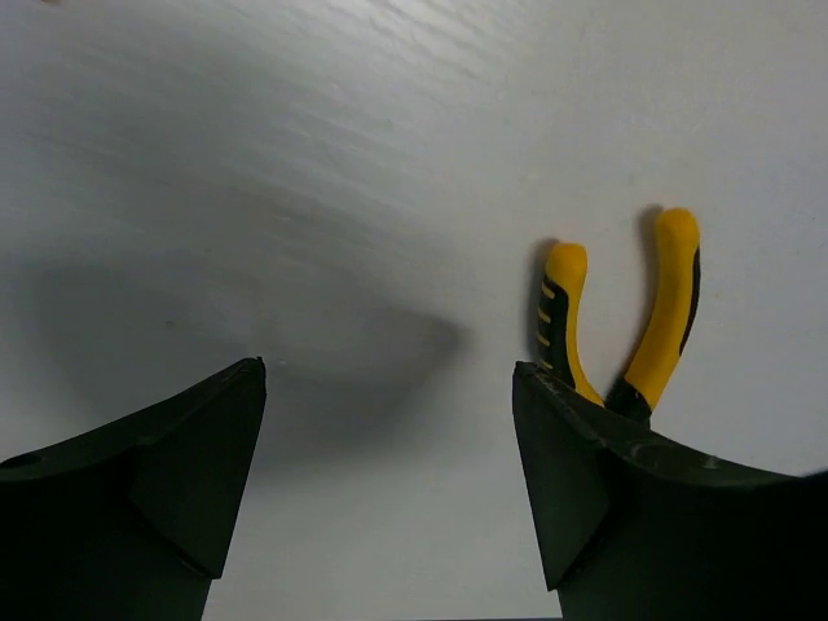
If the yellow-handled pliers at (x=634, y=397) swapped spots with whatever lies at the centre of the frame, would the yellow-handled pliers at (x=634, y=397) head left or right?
Left

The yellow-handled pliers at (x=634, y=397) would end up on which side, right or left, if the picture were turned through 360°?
Right

